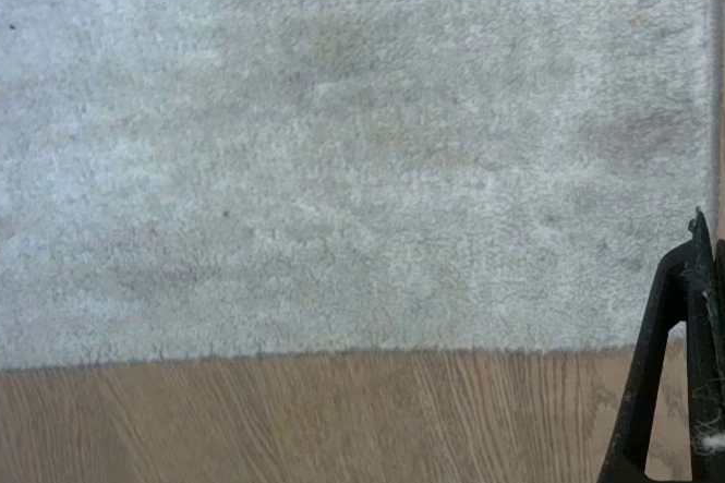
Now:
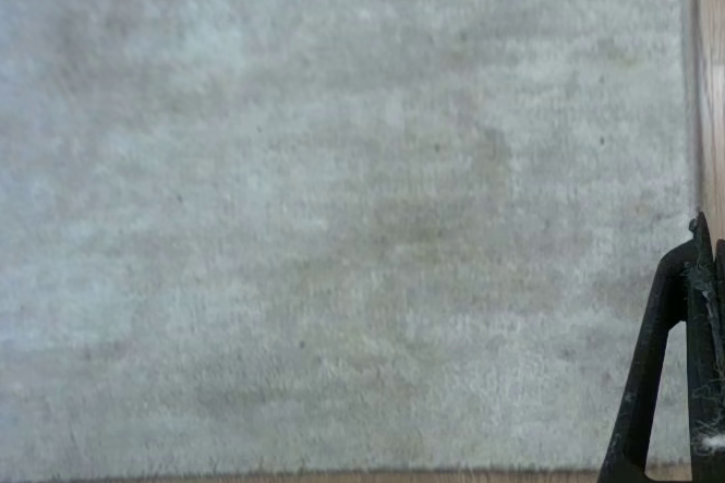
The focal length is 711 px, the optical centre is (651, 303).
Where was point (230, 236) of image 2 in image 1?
[97, 77]
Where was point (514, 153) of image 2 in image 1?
out of view
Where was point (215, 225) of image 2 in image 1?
[72, 62]
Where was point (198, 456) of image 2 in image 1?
[139, 342]
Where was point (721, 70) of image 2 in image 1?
out of view
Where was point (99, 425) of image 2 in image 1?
[14, 312]
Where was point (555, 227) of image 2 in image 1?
[523, 51]
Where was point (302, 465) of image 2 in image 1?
[259, 348]
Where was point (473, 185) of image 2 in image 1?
out of view
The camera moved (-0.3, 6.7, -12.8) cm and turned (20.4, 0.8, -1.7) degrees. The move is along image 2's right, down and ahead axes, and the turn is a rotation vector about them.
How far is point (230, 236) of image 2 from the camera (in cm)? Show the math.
Match in image 1: (97, 77)
Lens distortion: too large to triangulate
Estimated depth ~ 59.7 cm
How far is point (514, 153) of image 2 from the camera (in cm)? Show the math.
Match in image 1: out of view, so can't triangulate
Estimated depth ~ 58.8 cm
